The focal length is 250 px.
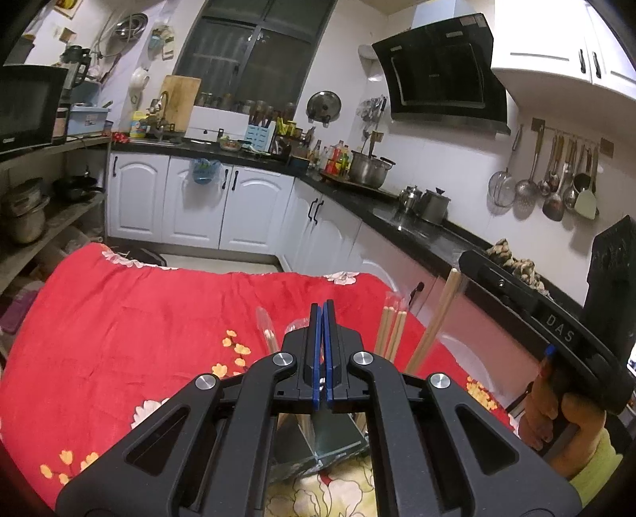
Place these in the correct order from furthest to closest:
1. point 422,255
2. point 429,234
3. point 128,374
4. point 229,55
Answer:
1. point 229,55
2. point 429,234
3. point 422,255
4. point 128,374

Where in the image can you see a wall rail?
[571, 136]

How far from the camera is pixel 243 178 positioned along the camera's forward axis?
1.420m

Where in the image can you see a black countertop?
[417,231]

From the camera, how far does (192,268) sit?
4.715 ft

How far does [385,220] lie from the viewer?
29.35 inches

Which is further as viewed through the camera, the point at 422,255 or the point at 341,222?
the point at 341,222

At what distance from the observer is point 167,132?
4.758 ft

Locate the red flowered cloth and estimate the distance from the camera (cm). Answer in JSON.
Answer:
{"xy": [138, 318], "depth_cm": 30.0}

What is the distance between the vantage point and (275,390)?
67mm

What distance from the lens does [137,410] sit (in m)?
0.178

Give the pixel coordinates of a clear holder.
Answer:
(334,442)

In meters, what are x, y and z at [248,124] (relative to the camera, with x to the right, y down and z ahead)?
(-0.561, -1.044, 1.743)

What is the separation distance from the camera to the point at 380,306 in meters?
0.557

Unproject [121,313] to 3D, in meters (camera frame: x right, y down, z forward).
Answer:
(-0.315, 0.096, 0.291)

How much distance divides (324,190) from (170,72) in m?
1.654

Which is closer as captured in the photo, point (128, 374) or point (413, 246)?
point (128, 374)

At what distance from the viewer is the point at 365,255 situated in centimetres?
84.6

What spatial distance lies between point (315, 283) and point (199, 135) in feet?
5.686

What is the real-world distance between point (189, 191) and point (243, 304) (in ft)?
3.971

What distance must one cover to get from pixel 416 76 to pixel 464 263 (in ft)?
4.737
